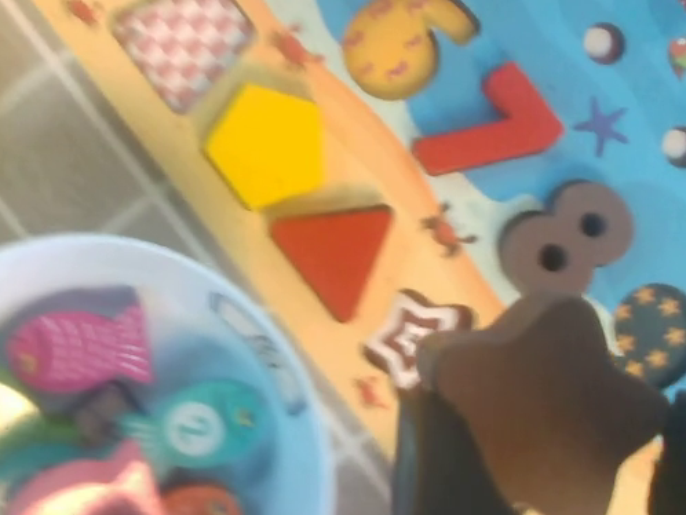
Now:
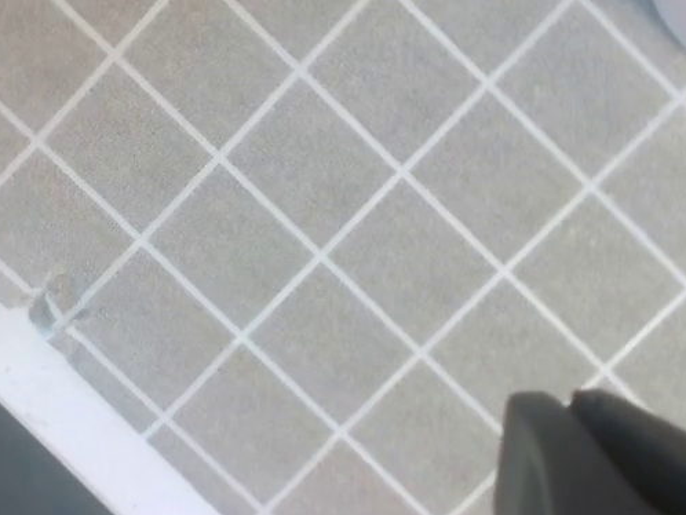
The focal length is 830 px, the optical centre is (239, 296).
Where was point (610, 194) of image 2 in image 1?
out of view
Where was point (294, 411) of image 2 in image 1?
out of view
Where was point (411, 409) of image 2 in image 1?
out of view
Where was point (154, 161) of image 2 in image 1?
out of view
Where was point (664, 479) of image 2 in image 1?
on the gripper
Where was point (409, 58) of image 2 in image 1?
out of view
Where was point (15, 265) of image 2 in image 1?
out of view
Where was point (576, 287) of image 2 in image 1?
out of view
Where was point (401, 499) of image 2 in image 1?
out of view
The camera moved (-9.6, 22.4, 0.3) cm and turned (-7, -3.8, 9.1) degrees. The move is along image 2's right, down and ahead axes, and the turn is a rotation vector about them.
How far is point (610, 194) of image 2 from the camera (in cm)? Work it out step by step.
Match in image 1: out of view, so can't triangulate
Estimated depth ≈ 26.9 cm
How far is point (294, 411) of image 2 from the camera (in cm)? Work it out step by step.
Match in image 1: out of view, so can't triangulate
Estimated depth ≈ 28.2 cm
